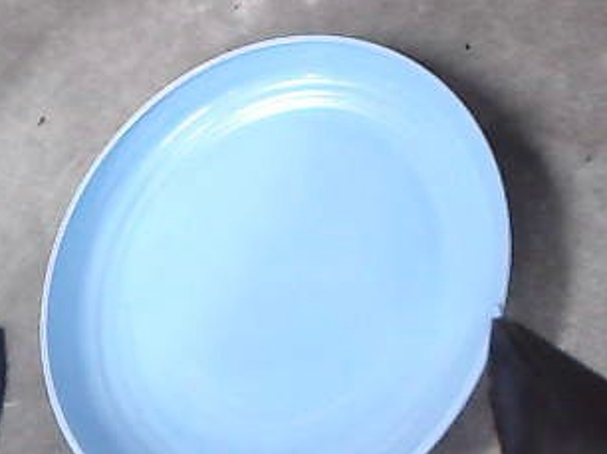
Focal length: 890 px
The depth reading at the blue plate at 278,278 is 36.2cm.
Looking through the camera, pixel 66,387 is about 36.2cm away.
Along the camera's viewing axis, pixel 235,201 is 38.4cm out.
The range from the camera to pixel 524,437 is 11.2cm.
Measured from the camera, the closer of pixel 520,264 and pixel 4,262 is pixel 520,264.
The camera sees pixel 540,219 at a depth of 33.2cm.
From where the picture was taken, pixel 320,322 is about 34.7cm away.
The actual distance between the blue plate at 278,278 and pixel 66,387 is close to 9.6cm.
